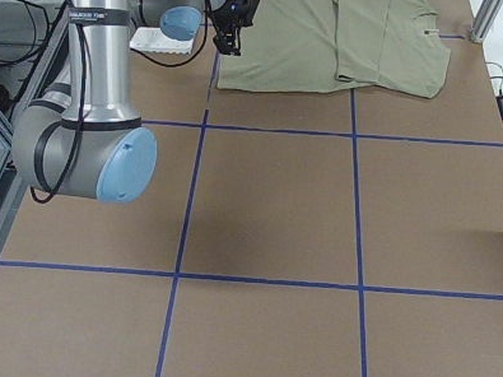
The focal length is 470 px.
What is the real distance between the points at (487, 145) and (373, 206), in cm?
36.1
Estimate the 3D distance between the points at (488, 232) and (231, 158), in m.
0.632
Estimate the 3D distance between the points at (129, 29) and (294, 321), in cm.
65.2
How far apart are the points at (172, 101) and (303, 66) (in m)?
0.391
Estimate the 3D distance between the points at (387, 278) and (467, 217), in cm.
25.5
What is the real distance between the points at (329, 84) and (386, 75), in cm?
16.3
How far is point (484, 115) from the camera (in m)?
1.271
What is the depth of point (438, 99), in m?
1.307
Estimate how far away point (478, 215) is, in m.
1.104
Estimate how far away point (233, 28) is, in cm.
114.2
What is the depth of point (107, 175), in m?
0.668
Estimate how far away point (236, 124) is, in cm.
125.7
